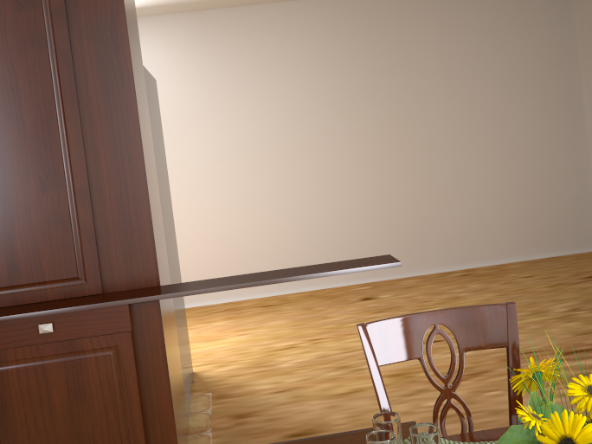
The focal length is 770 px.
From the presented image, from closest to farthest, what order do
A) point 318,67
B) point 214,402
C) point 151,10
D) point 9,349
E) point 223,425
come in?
point 9,349 < point 223,425 < point 214,402 < point 151,10 < point 318,67

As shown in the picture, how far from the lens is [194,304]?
21.3ft

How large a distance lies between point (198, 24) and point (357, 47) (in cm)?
136

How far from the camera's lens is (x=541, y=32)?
21.6 ft

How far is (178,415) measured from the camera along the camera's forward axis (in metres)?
3.24

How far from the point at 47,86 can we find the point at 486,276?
4313 mm

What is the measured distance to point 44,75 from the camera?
2941 mm

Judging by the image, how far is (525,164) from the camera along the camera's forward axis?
6.70 meters

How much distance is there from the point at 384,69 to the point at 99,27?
12.7 ft

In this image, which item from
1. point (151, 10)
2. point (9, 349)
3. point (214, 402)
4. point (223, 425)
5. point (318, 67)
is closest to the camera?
point (9, 349)

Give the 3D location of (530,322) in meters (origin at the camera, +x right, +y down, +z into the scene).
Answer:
(1.46, 0.62, 4.87)

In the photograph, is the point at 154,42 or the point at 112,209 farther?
the point at 154,42

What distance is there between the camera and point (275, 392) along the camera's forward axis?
413cm

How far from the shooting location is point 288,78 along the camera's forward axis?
21.0ft

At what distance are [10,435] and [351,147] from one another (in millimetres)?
4177

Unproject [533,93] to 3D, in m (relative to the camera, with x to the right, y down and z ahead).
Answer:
(2.07, -1.12, 6.64)

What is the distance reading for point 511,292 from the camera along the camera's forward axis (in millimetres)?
5693

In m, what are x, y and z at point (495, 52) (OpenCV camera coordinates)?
(1.73, -1.47, 6.57)

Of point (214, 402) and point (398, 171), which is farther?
point (398, 171)

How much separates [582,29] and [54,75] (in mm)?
5082

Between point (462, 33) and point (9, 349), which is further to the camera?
point (462, 33)

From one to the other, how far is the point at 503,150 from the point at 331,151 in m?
1.51

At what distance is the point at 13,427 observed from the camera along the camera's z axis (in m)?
2.91
